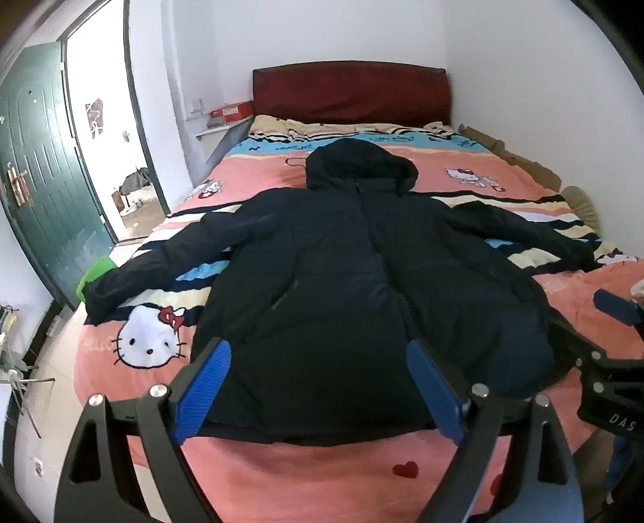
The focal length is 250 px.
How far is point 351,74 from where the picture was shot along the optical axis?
1340 millimetres

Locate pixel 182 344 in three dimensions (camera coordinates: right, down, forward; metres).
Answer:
(-0.210, 0.113, 0.324)

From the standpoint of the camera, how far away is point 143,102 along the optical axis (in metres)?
0.902

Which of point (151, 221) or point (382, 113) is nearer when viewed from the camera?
point (382, 113)

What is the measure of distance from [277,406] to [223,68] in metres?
2.197

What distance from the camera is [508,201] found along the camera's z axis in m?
0.646

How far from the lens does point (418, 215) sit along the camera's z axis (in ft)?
1.782

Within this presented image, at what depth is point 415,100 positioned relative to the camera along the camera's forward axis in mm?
1415

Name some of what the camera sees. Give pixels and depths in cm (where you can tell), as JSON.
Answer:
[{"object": "large black hooded puffer jacket", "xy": [341, 261], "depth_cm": 38.4}, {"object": "pink Hello Kitty blanket", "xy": [281, 463], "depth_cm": 18.8}, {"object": "dark red headboard", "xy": [350, 92], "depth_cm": 141.9}, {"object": "green door", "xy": [45, 168]}]

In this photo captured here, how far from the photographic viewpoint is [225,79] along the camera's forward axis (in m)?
1.416

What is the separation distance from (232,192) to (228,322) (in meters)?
0.588

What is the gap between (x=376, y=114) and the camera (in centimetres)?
150.5

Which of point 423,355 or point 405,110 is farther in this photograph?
point 405,110

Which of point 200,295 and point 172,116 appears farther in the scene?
point 172,116

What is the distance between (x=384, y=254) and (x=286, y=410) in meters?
0.304

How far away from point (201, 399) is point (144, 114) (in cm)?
164.8

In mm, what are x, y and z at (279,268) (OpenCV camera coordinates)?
(-63, -5, 383)

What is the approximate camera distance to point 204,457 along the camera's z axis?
188 mm
